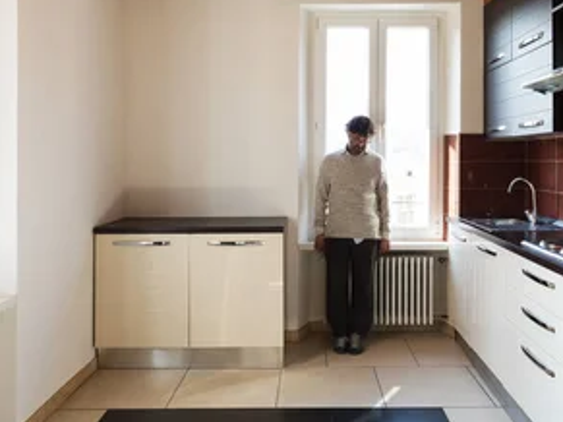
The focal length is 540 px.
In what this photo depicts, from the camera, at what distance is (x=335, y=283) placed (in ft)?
11.7

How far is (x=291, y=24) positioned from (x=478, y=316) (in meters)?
2.23

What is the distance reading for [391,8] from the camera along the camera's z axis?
12.5 ft

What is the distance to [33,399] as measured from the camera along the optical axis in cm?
269

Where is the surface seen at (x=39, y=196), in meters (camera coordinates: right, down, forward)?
(-1.13, -0.08, 2.64)

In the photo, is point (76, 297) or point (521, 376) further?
point (76, 297)

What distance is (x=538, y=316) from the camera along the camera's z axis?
2.24 m

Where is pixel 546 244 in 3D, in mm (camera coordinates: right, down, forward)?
(1158, 143, 2319)

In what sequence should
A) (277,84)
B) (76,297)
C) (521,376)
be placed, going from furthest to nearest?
1. (277,84)
2. (76,297)
3. (521,376)

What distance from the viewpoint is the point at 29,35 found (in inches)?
97.6

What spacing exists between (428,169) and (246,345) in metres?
1.83

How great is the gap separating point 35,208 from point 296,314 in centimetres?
188

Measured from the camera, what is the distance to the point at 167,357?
3.46 m

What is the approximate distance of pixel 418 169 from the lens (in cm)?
399

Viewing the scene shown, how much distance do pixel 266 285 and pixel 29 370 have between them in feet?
4.23

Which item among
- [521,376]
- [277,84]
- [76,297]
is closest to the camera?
[521,376]

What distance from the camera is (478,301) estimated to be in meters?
3.09

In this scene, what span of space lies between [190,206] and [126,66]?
1061 mm

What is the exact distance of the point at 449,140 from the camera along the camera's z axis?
3.88 metres

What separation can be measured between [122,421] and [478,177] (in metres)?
2.61

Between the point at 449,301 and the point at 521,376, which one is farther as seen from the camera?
the point at 449,301

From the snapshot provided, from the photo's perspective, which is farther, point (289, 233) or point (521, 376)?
point (289, 233)

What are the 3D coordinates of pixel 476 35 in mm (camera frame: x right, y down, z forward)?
(1353, -1211, 3575)
